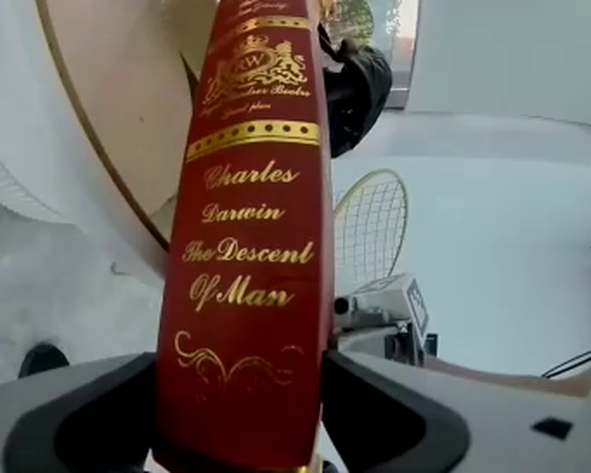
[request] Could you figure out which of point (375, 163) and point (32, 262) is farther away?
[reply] point (375, 163)
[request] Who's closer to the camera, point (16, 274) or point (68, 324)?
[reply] point (16, 274)
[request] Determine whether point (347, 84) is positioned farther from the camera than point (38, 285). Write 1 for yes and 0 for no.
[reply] 1
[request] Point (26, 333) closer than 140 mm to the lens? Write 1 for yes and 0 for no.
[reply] 0
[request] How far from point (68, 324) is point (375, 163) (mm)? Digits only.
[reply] 1080
